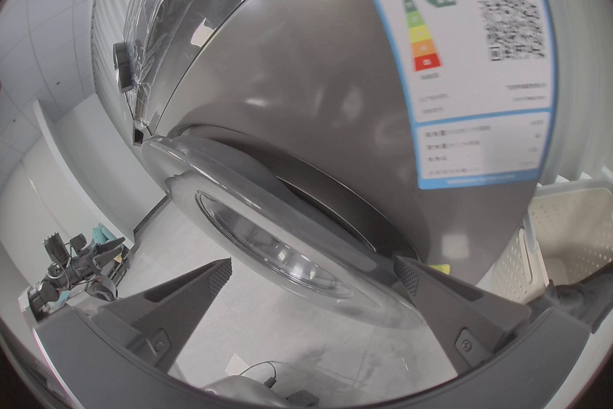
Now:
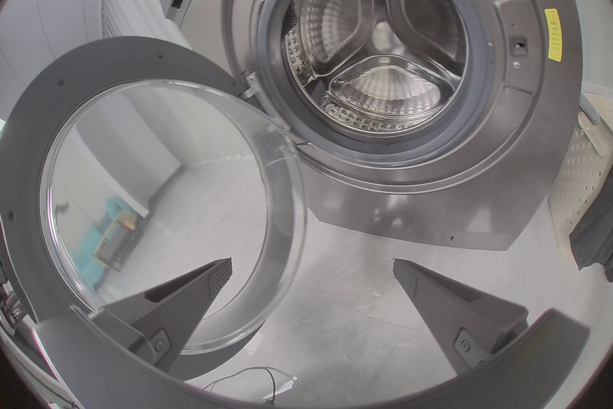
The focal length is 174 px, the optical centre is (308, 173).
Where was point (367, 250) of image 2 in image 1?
[319, 312]
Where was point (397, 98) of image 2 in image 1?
hidden
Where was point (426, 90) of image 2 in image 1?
hidden
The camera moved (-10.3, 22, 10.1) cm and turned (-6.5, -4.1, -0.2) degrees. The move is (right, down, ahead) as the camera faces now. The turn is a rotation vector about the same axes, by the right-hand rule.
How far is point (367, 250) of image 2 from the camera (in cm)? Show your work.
Same point in image 1: (319, 312)
Lens distortion: too large to triangulate
Depth by eye ≈ 49.8 cm
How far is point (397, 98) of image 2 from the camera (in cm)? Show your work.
Same point in image 1: hidden, so can't triangulate
Depth by eye ≈ 42.8 cm
